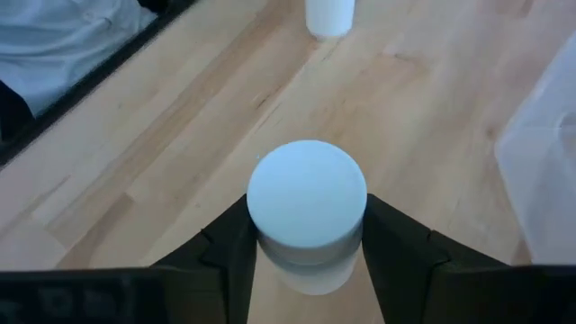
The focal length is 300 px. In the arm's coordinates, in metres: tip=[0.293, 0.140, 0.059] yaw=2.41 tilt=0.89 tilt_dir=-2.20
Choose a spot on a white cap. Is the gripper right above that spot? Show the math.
White cap: pixel (308, 206)
Where the gripper would land: (315, 211)
Gap right in the picture ≈ -0.001 m
Gap up in the picture ≈ -0.006 m
Picture right, in the arm's axes = (cos(yaw), sin(yaw)) = (cos(2.41), sin(2.41)) = (-0.744, 0.668)
Picture up, in the arm's axes = (-sin(yaw), cos(yaw)) = (-0.668, -0.744)
Move = gap right * picture right + gap up * picture up = -0.001 * (-0.744, 0.668) + (-0.006) * (-0.668, -0.744) = (0.005, 0.004) m
Goal = tip + move = (0.293, 0.140) + (0.005, 0.004) = (0.298, 0.144) m
Distance to move = sqrt(0.005^2 + 0.004^2) = 0.006 m
Lined up (within 0.02 m)? 0.006 < 0.02, so yes
